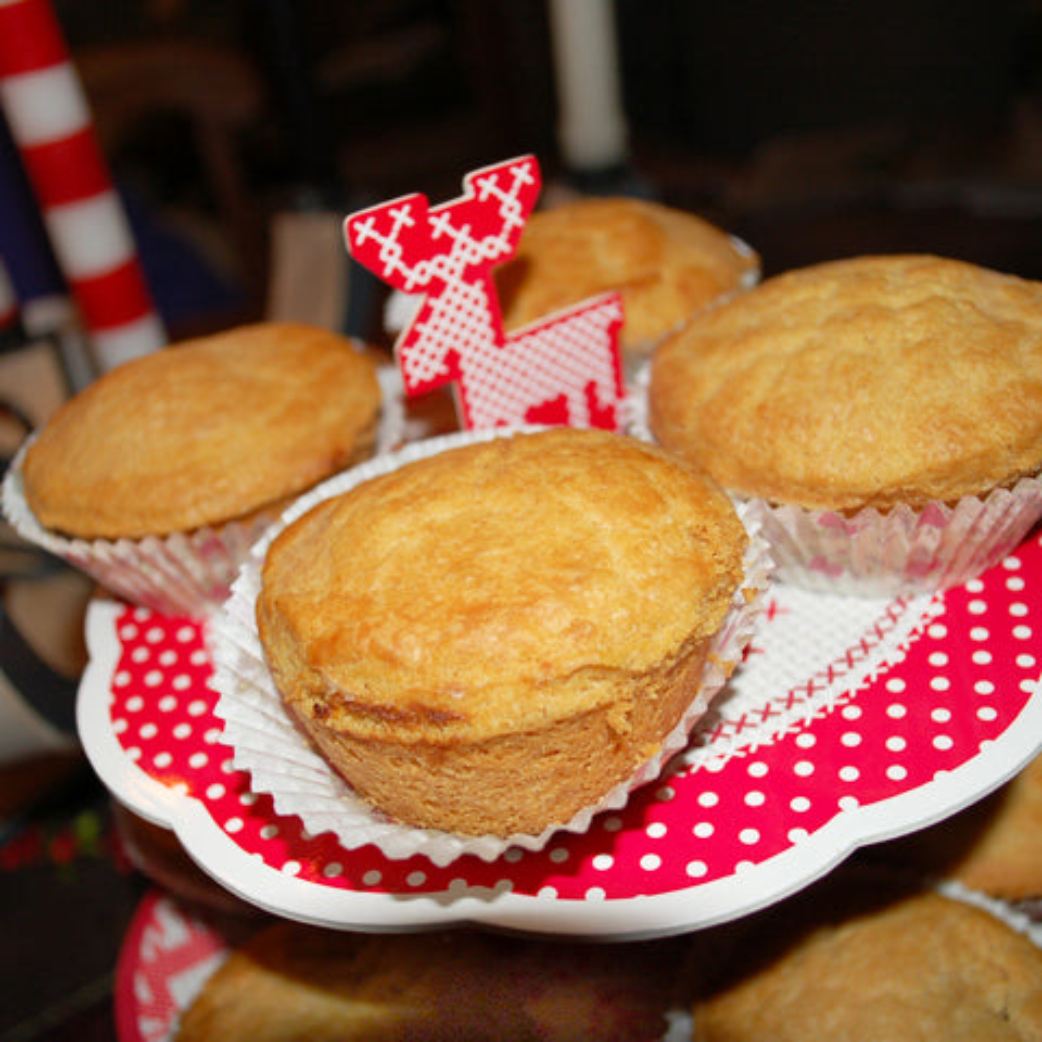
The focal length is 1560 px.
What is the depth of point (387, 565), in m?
0.22
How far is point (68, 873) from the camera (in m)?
0.28
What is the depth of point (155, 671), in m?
0.26
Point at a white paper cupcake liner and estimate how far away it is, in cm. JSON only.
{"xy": [315, 776], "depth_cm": 22.8}
